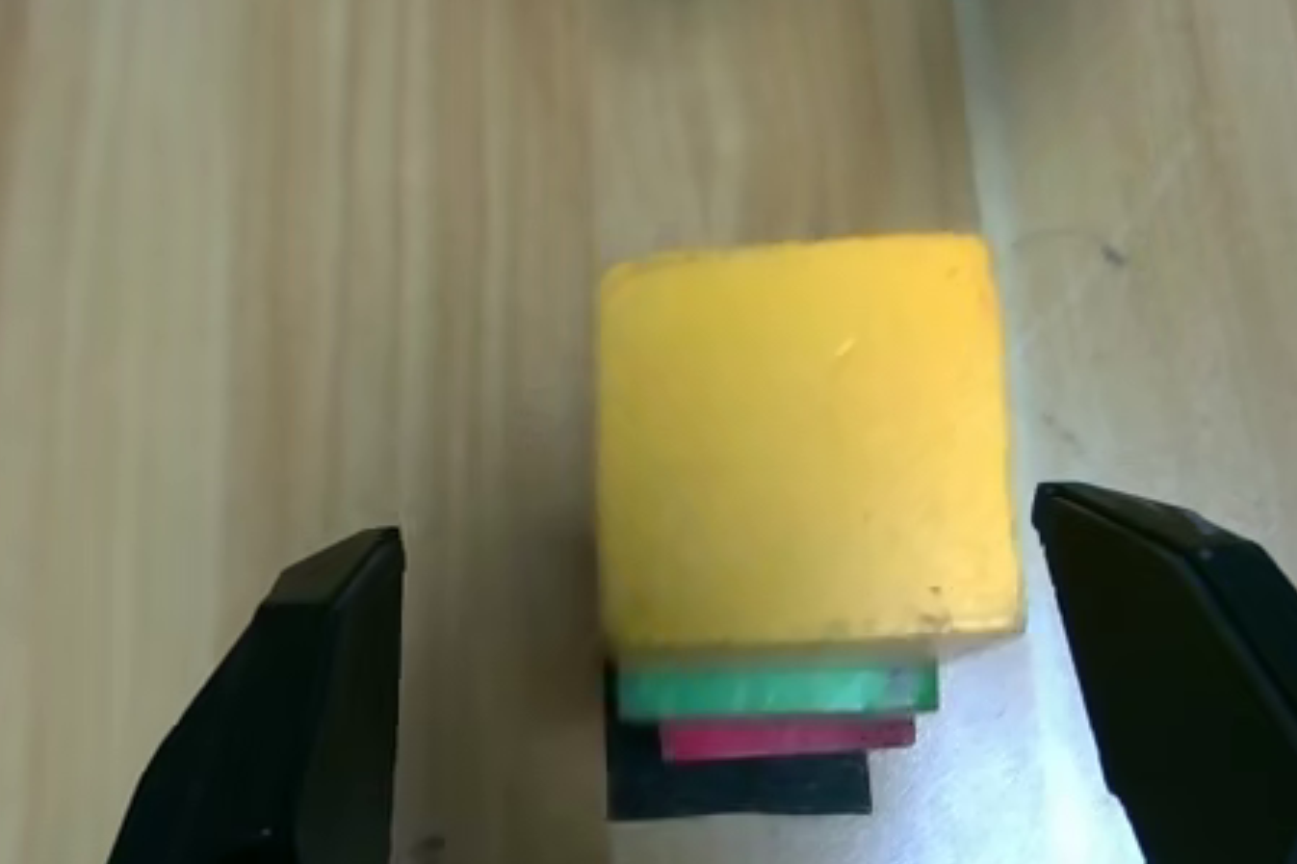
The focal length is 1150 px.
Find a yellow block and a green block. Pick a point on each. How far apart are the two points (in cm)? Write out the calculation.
Yellow block: pixel (804, 486), depth ≈ 13.5 cm
Green block: pixel (914, 697), depth ≈ 15.1 cm
Gap across the image ≈ 3.3 cm
Depth gap = 15.1 − 13.5 = 1.6 cm
Distance = √(gap across the image² + depth gap²) = √(3.3² + 1.6²) = 3.7 cm
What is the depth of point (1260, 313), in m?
0.223
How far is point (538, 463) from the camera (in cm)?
23.2
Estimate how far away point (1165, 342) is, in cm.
22.4
